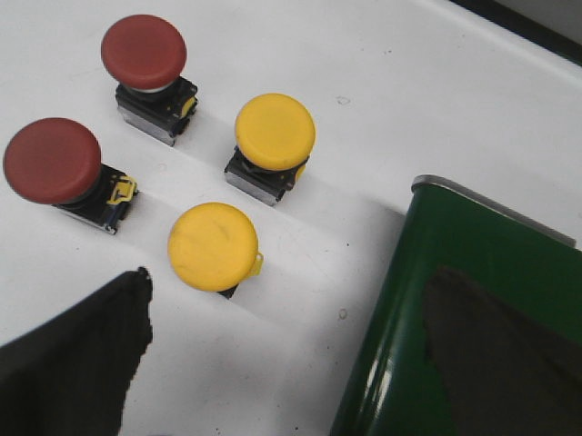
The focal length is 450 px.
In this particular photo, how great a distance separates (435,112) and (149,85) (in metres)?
0.196

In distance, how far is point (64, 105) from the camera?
27.1 centimetres

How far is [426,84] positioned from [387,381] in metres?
0.209

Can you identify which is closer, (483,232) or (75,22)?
(483,232)

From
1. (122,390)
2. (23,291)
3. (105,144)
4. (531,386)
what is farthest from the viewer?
(105,144)

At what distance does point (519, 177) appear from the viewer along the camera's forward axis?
31.1 cm

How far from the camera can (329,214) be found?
0.922 feet

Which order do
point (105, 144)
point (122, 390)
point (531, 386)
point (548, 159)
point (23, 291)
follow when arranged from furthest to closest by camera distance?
point (548, 159)
point (105, 144)
point (23, 291)
point (122, 390)
point (531, 386)

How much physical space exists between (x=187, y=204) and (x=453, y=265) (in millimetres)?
151

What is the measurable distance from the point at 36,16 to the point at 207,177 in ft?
0.489

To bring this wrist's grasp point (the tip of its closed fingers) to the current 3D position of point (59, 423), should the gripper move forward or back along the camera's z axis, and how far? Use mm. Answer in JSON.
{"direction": "back", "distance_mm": 46}

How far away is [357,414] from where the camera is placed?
7.42 inches

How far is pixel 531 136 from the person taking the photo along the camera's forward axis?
0.321 m

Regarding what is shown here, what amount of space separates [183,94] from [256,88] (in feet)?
0.215

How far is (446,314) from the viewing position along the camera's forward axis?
105 millimetres

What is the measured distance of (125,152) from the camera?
27.0 centimetres

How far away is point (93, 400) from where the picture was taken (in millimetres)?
82

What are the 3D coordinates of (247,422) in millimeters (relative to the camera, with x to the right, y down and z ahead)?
(-24, 120, 243)

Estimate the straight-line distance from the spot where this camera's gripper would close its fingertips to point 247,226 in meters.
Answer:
0.084

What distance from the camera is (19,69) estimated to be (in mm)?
273

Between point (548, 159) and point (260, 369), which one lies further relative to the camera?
point (548, 159)

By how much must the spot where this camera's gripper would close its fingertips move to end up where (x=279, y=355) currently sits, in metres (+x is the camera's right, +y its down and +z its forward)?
(-0.006, 0.055, 0.138)

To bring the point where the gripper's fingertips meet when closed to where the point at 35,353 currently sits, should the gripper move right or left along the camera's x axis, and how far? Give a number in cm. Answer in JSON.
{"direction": "left", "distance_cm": 4.0}

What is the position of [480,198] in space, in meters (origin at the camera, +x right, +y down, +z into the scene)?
(0.093, -0.001, 0.223)

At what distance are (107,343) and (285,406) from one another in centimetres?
18.4

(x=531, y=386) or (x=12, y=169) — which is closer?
(x=531, y=386)

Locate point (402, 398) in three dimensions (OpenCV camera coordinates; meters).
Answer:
(0.047, 0.084, 0.191)
